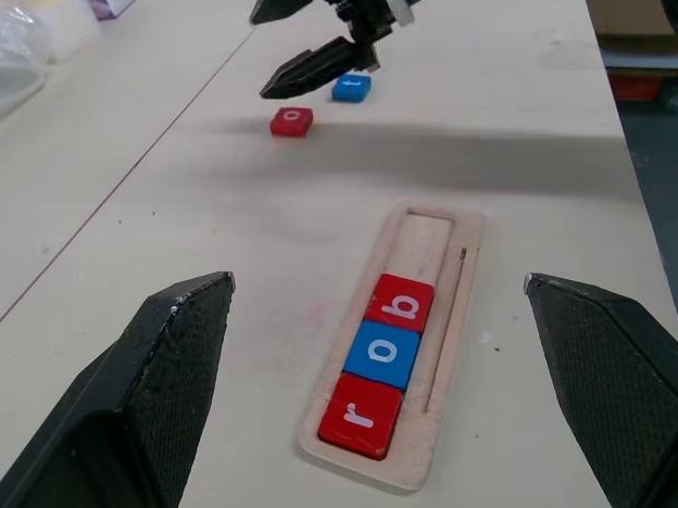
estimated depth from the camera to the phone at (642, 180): Can't see any phone.
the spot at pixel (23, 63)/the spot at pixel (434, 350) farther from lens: The spot at pixel (23, 63).
